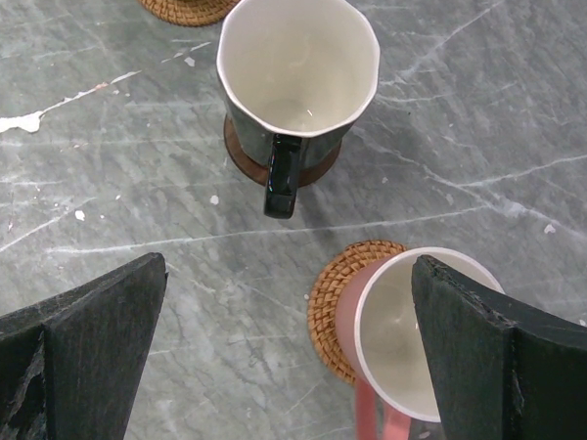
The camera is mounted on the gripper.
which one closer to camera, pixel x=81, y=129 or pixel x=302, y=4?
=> pixel x=302, y=4
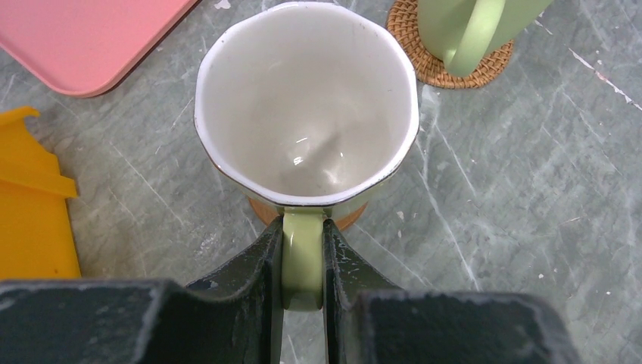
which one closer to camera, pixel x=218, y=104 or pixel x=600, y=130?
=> pixel x=218, y=104
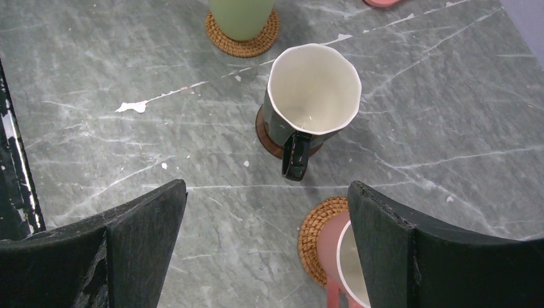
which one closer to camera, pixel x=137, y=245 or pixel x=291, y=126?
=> pixel x=137, y=245
